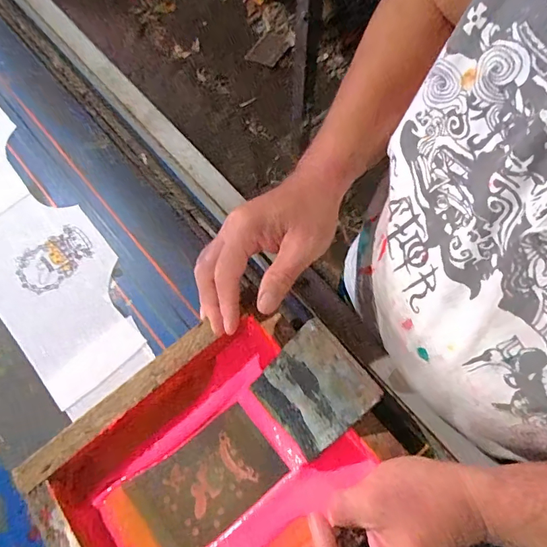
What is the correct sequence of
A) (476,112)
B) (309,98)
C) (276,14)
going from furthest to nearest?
(276,14)
(309,98)
(476,112)

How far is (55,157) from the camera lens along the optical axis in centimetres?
52.9

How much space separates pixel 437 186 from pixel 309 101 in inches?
45.34

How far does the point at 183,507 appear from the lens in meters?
0.38

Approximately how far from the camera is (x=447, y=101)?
10.80 inches

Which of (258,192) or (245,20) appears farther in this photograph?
(245,20)

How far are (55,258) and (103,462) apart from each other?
0.752ft

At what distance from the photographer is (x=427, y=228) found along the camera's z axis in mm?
312

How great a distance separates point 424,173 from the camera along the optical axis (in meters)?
0.30

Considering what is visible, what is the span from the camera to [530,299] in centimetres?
26.2

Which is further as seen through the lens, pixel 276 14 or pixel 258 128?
pixel 276 14

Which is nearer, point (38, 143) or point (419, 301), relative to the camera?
point (419, 301)

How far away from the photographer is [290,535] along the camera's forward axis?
0.36 m

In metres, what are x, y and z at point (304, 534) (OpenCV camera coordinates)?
(0.026, 0.221, 0.360)

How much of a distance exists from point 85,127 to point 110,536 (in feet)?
1.52

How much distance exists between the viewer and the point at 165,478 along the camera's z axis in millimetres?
388

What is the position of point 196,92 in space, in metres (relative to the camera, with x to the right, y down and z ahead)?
(-0.333, -0.790, 1.850)

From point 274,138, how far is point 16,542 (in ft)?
4.76

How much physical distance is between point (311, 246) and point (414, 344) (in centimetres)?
11.8

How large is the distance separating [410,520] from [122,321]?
0.32m

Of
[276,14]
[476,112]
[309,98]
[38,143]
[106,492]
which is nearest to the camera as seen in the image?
[476,112]

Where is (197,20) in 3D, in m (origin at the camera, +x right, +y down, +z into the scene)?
(-0.323, -1.081, 1.813)

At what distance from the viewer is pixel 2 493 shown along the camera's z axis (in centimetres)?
40.0
